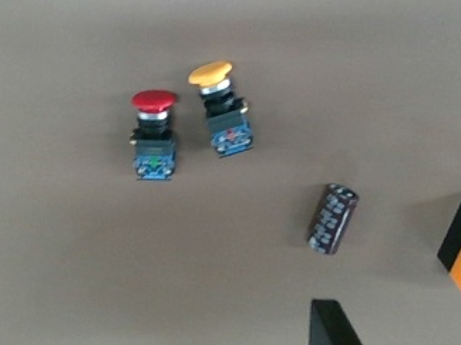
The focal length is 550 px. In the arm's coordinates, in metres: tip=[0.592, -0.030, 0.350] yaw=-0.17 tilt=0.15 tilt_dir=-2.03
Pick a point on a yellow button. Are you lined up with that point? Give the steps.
Yellow button: at (207, 75)
Where the gripper would land: (189, 80)
Gap right in the picture: about 0.016 m
Gap up in the picture: about 0.010 m
Picture right, in the arm's axes = (cos(yaw), sin(yaw)) = (cos(-0.17), sin(-0.17)) = (0.986, -0.169)
Picture up, in the arm's axes = (-sin(yaw), cos(yaw)) = (0.169, 0.986)
Move = gap right * picture right + gap up * picture up = 0.016 * (0.986, -0.169) + 0.010 * (0.169, 0.986) = (0.017, 0.007) m
New position = tip + move = (0.592, -0.030) + (0.017, 0.007) = (0.609, -0.023) m
Length of the move = sqrt(0.017^2 + 0.007^2) = 0.018 m
Lined up (within 0.02 m)? 0.018 < 0.02, so yes
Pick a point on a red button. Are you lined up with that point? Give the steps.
Red button: at (152, 100)
Where the gripper would land: (189, 80)
Gap right in the picture: about -0.032 m
Gap up in the picture: about -0.014 m
Picture right, in the arm's axes = (cos(yaw), sin(yaw)) = (cos(-0.17), sin(-0.17)) = (0.986, -0.169)
Picture up, in the arm's axes = (-sin(yaw), cos(yaw)) = (0.169, 0.986)
Move = gap right * picture right + gap up * picture up = -0.032 * (0.986, -0.169) + (-0.014) * (0.169, 0.986) = (-0.034, -0.008) m
New position = tip + move = (0.592, -0.030) + (-0.034, -0.008) = (0.558, -0.038) m
Length of the move = sqrt((-0.034)^2 + (-0.008)^2) = 0.035 m
Lined up (within 0.02 m)? 0.035 >= 0.02, so no
